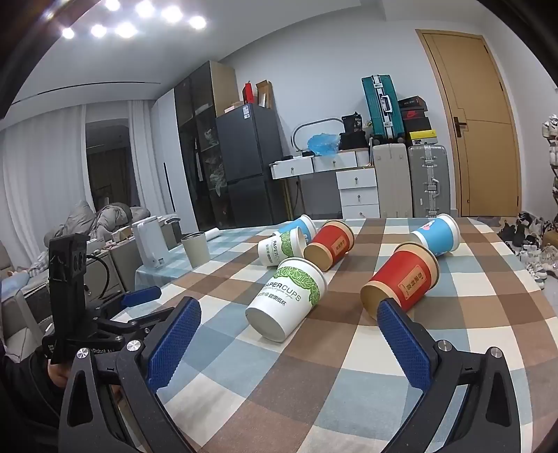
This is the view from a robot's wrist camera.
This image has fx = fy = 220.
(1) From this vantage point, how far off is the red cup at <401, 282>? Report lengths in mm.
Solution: 211
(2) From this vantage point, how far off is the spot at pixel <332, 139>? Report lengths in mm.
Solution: 2020
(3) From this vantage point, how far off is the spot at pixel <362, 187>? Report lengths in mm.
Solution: 1855
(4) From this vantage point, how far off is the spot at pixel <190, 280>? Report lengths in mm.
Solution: 453
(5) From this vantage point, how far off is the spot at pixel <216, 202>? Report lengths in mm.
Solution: 3319
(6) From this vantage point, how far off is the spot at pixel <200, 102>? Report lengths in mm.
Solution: 2646
